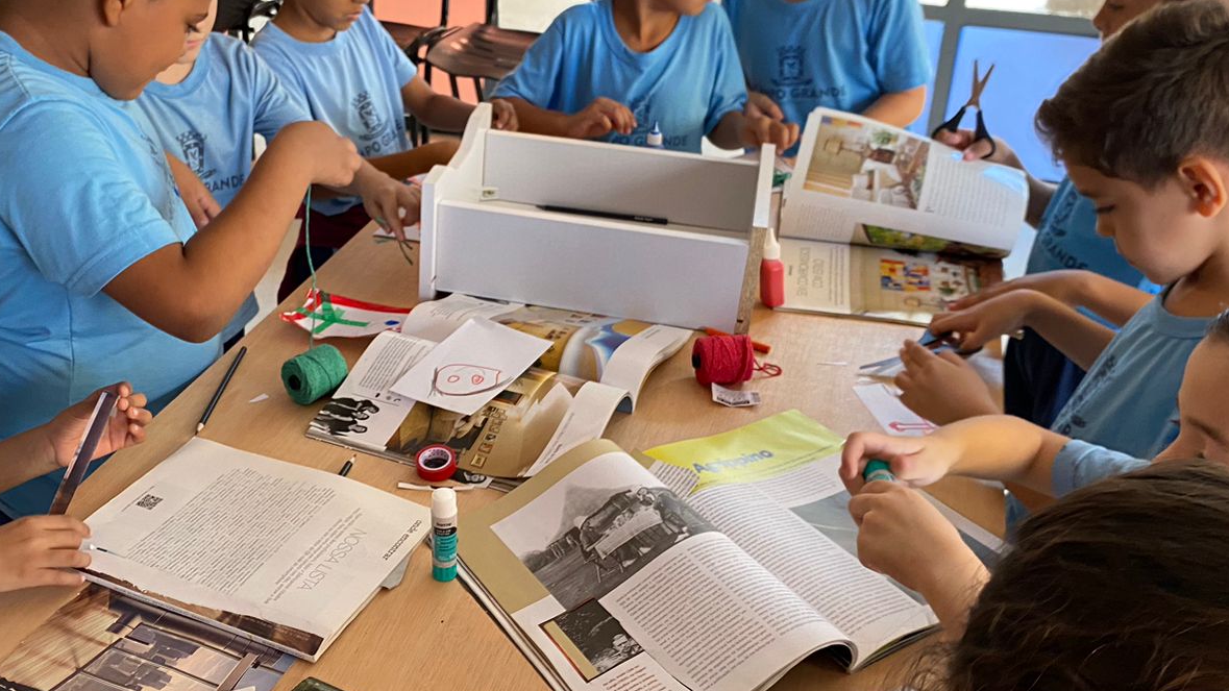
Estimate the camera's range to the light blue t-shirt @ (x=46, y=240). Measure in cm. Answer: 132.8
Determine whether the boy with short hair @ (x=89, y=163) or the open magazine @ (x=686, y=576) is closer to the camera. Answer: open magazine
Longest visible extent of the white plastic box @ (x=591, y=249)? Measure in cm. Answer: 34.7
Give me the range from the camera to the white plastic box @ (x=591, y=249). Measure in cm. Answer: 151.5
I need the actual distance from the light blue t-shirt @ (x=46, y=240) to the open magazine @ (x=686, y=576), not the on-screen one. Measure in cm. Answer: 63.3
